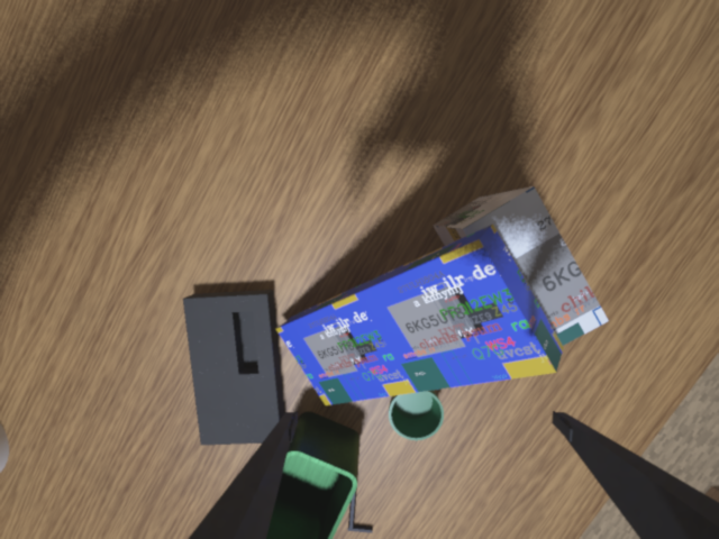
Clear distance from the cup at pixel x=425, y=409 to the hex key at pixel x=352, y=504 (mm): 71 mm
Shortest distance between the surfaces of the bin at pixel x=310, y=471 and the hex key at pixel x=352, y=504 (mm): 5 mm
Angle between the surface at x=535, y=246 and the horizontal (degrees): 0°
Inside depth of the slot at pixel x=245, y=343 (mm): 16 mm
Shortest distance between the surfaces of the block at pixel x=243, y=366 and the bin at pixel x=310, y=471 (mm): 6 mm
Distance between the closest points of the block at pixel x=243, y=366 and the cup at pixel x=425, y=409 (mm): 100 mm
